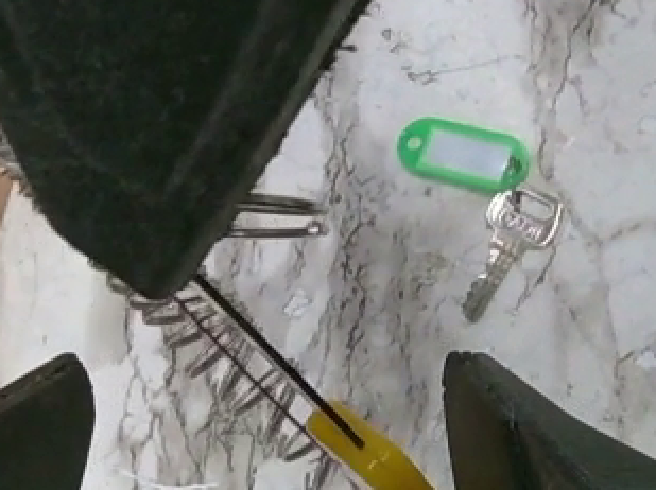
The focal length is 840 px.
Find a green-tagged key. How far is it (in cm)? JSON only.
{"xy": [476, 160], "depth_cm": 30.2}
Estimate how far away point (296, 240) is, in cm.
31.7
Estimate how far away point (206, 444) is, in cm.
30.9
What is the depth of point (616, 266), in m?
0.283
